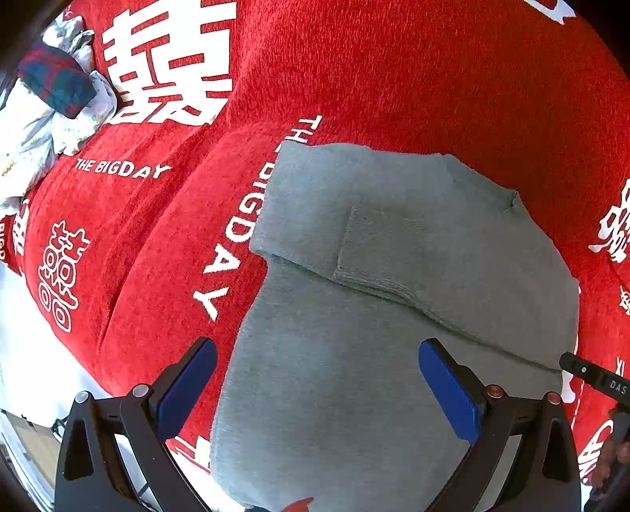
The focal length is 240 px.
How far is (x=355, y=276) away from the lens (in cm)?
21.2

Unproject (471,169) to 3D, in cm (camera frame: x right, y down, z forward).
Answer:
(20.8, -13.1, 25.8)

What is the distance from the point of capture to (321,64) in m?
0.219

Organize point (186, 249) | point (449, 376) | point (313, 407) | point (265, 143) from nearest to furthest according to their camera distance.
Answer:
point (449, 376), point (313, 407), point (186, 249), point (265, 143)

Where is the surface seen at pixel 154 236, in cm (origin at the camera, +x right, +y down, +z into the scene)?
(-20.9, -3.9, 26.0)

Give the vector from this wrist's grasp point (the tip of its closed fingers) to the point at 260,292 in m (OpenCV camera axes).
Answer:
(-0.049, -0.013, 0.077)

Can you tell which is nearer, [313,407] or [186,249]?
[313,407]

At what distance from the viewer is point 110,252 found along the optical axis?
0.793 feet

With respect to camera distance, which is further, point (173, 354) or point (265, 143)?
point (265, 143)

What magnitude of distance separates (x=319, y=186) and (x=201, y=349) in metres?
0.200

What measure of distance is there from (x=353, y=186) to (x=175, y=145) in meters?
0.296

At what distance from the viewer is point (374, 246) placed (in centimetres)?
22.4

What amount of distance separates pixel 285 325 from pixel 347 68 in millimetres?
293

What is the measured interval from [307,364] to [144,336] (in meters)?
0.185

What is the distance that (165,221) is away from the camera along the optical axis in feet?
0.878

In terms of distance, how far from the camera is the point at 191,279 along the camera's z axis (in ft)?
0.745

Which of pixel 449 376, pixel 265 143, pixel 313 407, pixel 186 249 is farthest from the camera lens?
pixel 265 143

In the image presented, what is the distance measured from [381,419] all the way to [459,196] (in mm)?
264

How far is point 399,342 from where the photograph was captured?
20.0 centimetres

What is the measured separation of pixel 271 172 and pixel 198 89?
0.276 metres

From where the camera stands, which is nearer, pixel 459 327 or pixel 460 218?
pixel 459 327

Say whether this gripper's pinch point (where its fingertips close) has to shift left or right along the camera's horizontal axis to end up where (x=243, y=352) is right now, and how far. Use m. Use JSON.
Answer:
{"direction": "left", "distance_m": 0.063}

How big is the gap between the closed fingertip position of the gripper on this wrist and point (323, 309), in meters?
0.077

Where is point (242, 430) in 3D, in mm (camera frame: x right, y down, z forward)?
(-67, 146, 175)

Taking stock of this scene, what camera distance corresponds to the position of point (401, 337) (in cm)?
20.1

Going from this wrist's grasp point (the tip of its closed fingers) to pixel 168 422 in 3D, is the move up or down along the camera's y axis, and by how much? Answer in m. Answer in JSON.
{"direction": "down", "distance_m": 0.018}

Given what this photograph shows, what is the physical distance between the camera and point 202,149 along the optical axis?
1.061 ft
